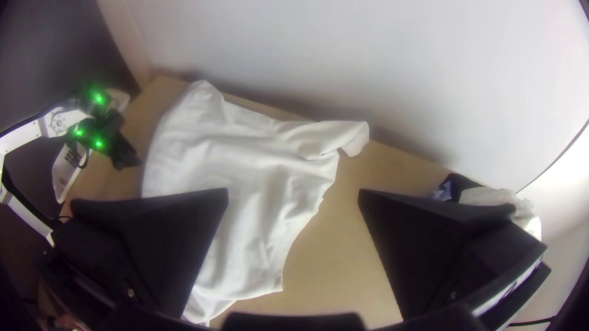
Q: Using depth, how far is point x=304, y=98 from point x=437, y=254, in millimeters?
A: Just about 634 mm.
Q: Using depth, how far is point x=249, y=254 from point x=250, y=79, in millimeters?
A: Just about 560 mm.
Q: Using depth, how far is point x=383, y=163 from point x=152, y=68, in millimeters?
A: Just about 1297 mm.
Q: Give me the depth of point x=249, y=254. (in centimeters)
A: 32.8 cm from the camera.
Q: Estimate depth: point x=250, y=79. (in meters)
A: Maybe 0.700 m.
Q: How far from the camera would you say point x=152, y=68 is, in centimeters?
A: Roughly 100.8 cm.
